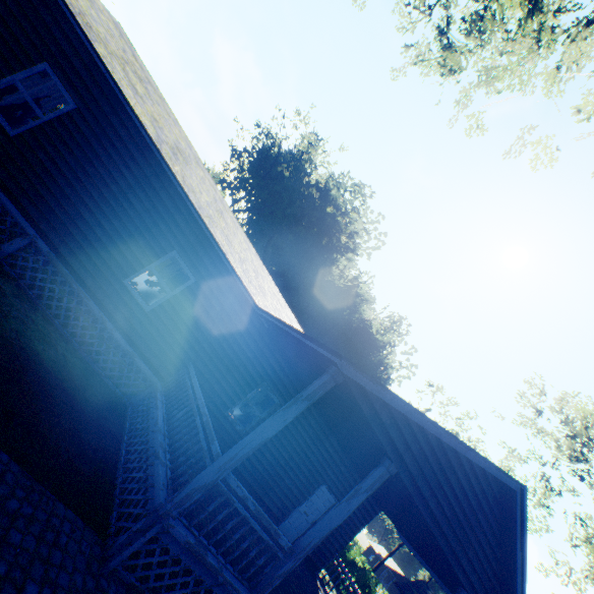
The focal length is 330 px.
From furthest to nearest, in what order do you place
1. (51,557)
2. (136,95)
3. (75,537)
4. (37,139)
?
(136,95) → (37,139) → (75,537) → (51,557)

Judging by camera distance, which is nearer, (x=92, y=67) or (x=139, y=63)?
(x=92, y=67)

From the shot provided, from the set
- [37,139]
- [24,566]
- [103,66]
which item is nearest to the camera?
[24,566]

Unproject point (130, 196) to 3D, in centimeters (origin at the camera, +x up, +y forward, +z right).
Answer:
(262, 835, -435)

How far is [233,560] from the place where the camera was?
20.3 ft

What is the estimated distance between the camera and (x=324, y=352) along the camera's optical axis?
17.7ft

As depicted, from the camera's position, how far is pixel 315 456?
1195 centimetres

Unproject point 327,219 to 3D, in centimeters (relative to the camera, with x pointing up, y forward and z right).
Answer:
(921, 3850, 348)

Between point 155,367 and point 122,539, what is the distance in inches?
196

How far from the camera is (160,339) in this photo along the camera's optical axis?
916 centimetres

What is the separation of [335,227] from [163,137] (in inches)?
1236

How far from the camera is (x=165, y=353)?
9.27 meters

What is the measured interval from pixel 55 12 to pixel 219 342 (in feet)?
29.1

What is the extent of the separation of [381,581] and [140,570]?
321 ft

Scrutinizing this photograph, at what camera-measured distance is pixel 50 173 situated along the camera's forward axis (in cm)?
760

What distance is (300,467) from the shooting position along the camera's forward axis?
462 inches

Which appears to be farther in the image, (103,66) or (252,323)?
(252,323)

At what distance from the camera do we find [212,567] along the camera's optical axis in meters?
5.14

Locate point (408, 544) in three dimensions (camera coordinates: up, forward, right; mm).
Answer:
(-9361, 12507, 4190)

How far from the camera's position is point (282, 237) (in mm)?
41971

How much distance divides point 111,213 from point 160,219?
1.17 m

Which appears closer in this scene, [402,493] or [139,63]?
[402,493]

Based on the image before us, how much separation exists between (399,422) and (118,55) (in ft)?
37.1
